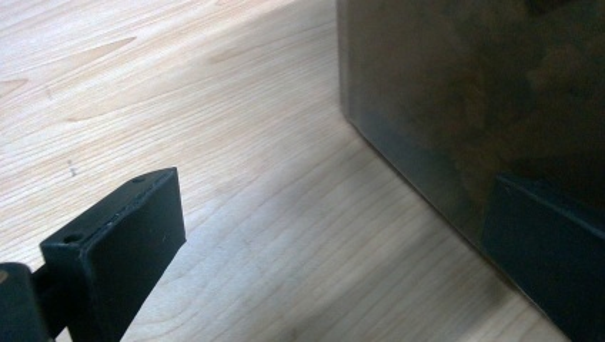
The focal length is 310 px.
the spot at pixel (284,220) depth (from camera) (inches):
6
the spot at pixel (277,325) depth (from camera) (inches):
5
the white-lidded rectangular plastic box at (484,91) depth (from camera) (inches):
4
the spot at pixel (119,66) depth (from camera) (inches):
8
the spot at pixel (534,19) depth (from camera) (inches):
3
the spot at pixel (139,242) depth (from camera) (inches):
3
